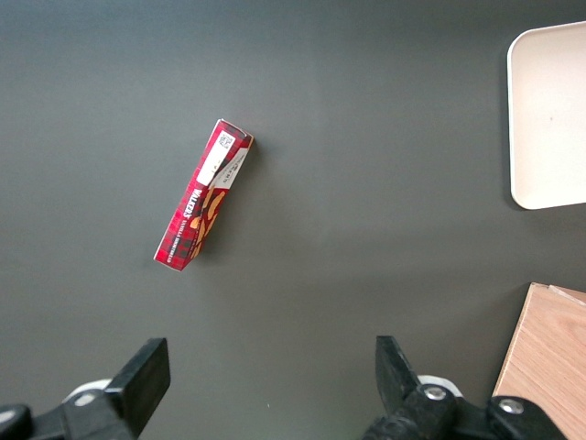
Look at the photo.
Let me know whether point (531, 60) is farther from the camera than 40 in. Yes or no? no
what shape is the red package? It's a long, narrow rectangular box.
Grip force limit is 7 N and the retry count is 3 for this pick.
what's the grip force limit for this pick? The grip force limit is 7 N.
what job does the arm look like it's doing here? It looks like the gripper is being positioned to pick up an item from the table.
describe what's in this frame A red plaid box lies on a dark grey surface between a black two-fingered gripper at the bottom and a pale tray and a wooden object at the right edge.
